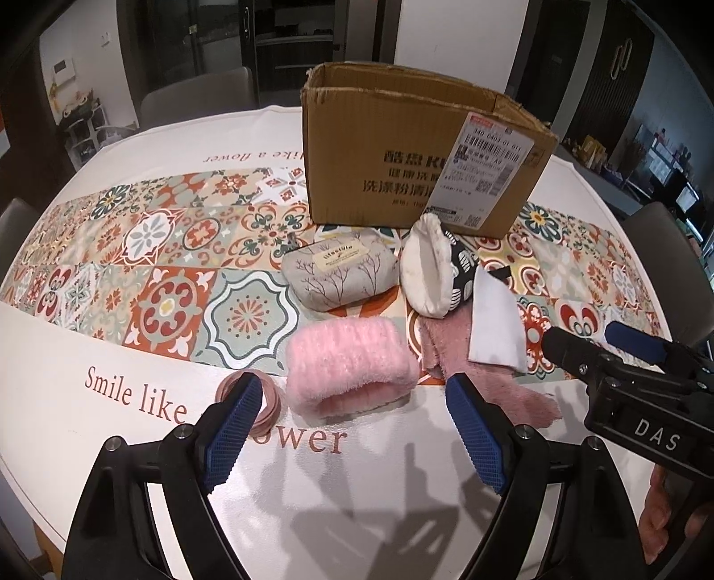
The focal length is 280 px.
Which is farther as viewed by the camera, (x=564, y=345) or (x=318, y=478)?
(x=318, y=478)

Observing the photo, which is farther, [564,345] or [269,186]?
[269,186]

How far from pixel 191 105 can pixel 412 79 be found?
2.010ft

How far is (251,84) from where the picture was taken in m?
0.481

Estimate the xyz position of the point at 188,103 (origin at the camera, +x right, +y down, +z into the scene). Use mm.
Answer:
(-437, -532, 482)

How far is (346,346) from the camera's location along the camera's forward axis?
159 millimetres

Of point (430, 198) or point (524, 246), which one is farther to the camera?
point (524, 246)

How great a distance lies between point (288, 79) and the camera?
231.4cm

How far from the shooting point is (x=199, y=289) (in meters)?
0.237

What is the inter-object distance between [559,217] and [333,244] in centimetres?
38.6

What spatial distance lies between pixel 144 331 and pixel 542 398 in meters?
0.356

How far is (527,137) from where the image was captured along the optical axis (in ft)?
0.570

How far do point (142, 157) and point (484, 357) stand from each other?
0.699 meters

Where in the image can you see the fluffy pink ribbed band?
(350, 366)

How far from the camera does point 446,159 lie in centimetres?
20.8

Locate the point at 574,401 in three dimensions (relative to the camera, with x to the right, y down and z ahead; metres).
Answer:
(0.222, 0.098, 0.195)

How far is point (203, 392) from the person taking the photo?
18.9 cm

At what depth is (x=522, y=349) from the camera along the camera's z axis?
209 mm
